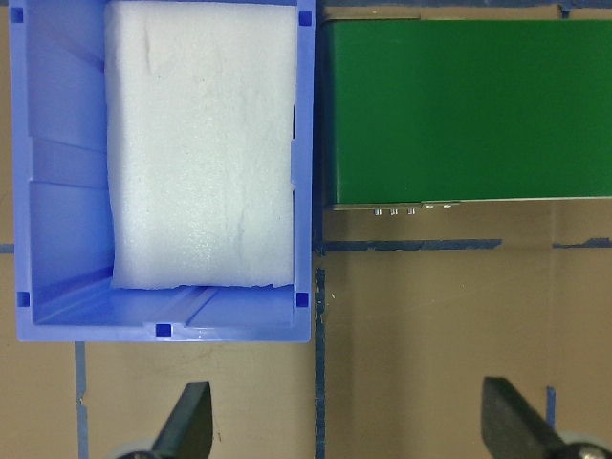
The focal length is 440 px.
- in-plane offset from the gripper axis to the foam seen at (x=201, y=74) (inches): 4.4 to the left / 6.7 up
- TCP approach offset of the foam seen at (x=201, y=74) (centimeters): 26.1
